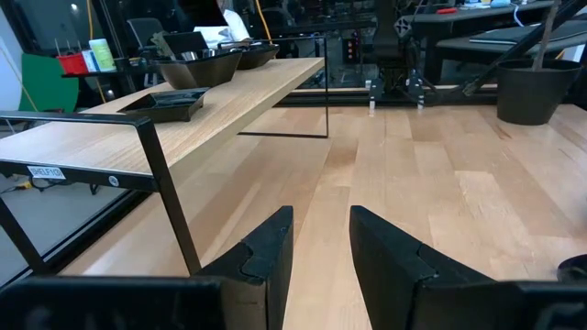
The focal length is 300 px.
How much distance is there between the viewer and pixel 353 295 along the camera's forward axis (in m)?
0.25

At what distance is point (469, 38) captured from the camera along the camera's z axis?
1056 mm

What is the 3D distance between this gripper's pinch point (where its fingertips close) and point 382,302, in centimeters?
3.8

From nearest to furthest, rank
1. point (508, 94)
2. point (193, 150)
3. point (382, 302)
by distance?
point (382, 302) → point (193, 150) → point (508, 94)

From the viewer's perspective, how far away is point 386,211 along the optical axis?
35.2 cm

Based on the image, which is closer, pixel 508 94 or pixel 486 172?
pixel 486 172

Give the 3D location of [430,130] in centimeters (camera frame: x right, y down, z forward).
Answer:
(25.1, -6.9, 55.4)

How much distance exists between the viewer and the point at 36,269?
0.30 metres

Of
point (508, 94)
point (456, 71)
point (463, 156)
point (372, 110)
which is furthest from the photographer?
point (456, 71)

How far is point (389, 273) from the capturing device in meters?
0.07

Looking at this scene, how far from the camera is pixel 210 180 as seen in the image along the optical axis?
46.6 cm

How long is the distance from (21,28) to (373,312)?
15.890ft

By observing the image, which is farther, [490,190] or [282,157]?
[282,157]

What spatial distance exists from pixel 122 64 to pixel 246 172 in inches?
100.18

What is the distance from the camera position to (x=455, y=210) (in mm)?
341

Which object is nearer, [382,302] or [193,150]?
[382,302]

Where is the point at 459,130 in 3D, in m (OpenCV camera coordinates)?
(0.298, -0.068, 0.543)

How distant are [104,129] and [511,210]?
421 mm

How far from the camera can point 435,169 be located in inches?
16.86

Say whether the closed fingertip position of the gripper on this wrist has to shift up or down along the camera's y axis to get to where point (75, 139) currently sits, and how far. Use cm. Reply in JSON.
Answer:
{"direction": "up", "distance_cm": 4.2}

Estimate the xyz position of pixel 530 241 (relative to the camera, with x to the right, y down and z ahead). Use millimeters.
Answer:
(228, 72, 286)

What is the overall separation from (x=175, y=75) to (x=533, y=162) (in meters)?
0.49

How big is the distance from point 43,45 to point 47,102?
2.304 feet

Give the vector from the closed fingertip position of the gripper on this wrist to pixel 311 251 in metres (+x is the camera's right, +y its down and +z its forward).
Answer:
(0.005, 0.067, 0.195)

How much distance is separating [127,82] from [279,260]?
133.65 inches

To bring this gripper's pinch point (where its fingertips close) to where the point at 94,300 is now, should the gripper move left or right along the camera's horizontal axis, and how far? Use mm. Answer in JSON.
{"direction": "left", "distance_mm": 34}

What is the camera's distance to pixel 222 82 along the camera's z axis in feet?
1.23
